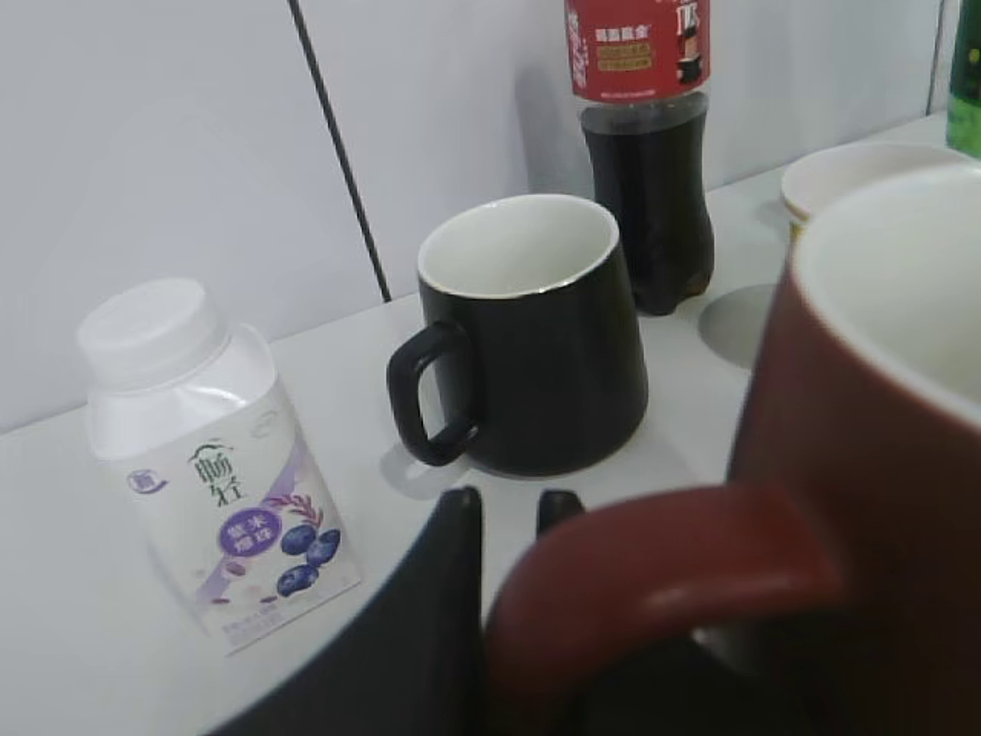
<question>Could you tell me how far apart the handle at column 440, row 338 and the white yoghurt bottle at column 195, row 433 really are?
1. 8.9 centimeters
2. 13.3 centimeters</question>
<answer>1</answer>
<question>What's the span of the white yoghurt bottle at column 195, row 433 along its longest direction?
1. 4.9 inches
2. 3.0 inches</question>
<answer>1</answer>
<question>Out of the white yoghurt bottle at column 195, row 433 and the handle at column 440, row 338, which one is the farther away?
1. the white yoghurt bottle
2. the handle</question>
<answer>2</answer>
